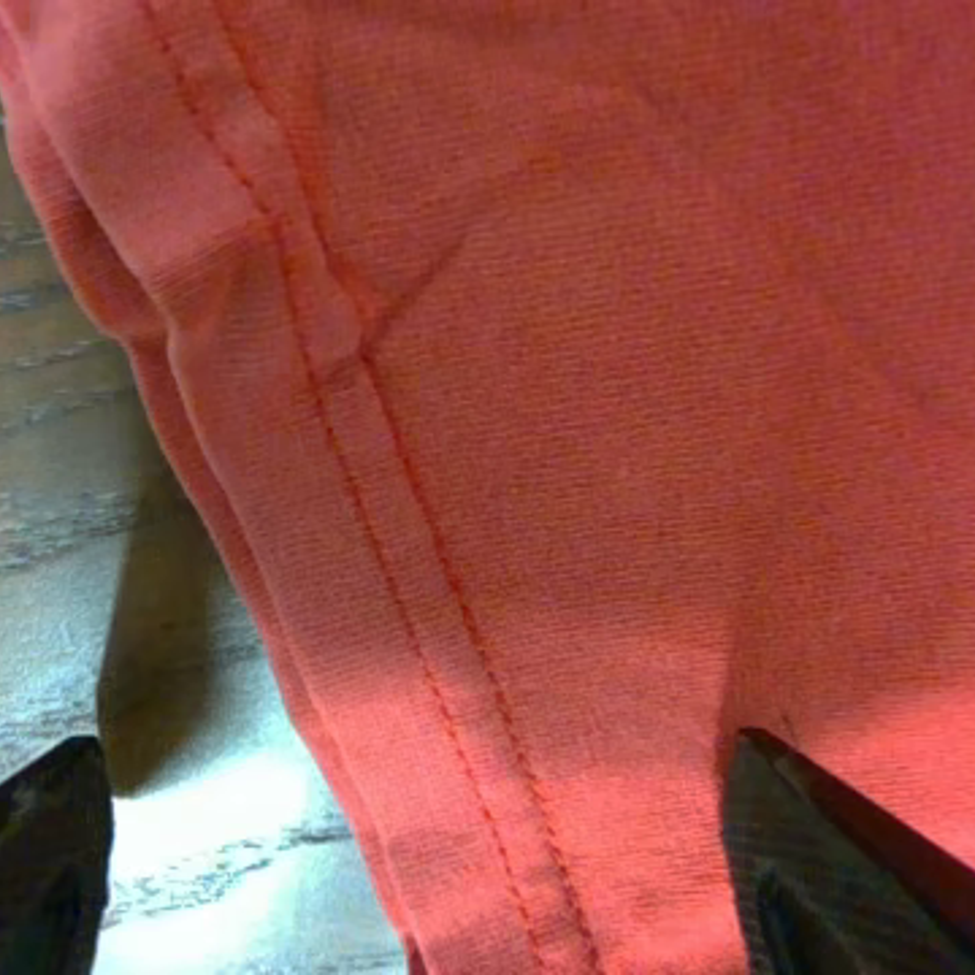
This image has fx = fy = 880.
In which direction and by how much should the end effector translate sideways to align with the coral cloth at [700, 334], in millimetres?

right by 28 mm

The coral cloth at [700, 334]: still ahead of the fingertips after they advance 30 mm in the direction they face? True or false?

false

